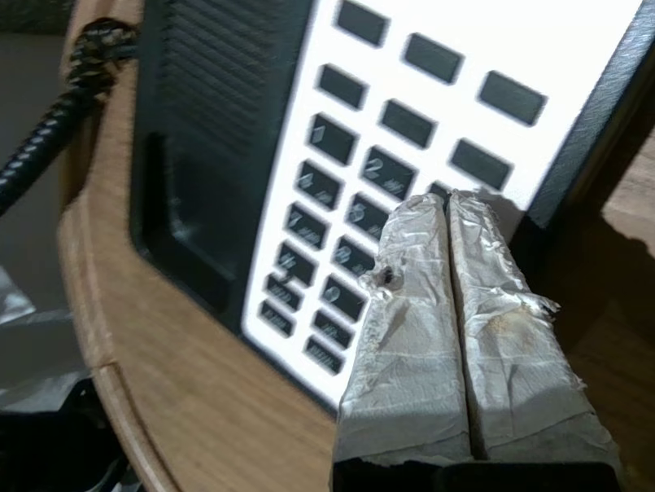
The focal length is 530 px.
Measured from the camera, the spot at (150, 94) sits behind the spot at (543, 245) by 74mm.
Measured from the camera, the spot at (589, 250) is 151mm away.
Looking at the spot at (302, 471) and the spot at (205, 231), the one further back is the spot at (302, 471).
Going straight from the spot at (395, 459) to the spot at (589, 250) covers 115mm.
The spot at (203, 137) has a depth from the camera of 179mm.
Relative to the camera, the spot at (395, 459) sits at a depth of 65mm.
